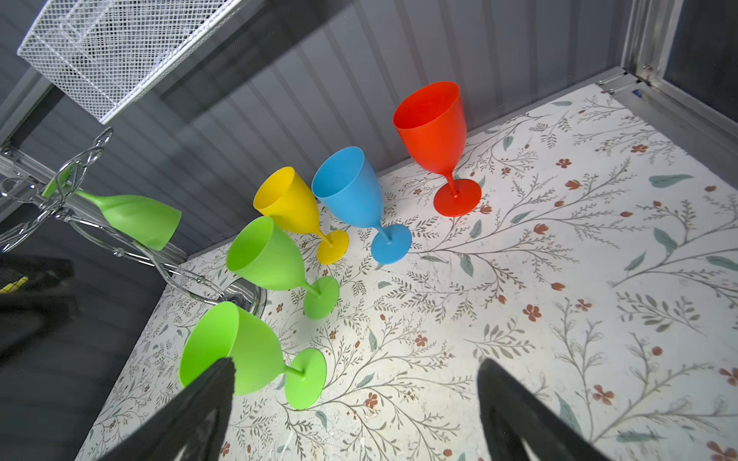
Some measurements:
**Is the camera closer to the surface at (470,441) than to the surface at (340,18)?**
Yes

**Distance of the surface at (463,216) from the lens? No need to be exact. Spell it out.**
Three hundred ninety-eight millimetres

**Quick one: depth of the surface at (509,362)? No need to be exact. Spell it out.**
Two hundred seventy millimetres

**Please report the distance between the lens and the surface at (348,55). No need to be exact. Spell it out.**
Four hundred thirty-nine millimetres

